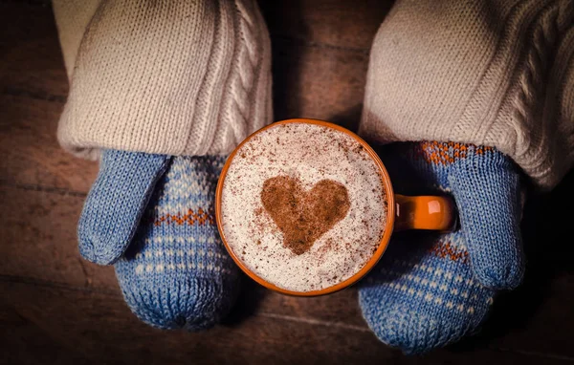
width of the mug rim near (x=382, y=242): 9.5 centimetres.
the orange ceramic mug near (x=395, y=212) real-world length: 12.8 centimetres.
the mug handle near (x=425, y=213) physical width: 1.7 centimetres.
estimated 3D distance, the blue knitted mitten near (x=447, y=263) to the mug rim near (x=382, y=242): 7.4 centimetres.
